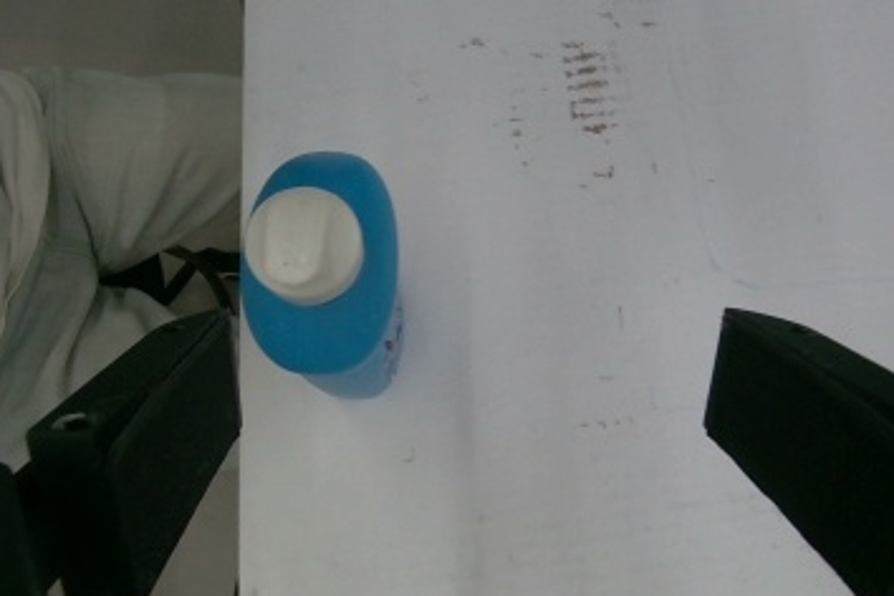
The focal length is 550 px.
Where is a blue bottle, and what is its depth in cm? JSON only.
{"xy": [319, 276], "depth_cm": 14.8}
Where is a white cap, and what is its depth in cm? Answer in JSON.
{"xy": [304, 233], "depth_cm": 14.7}
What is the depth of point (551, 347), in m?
0.342
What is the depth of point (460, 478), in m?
0.325
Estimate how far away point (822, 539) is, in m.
0.074
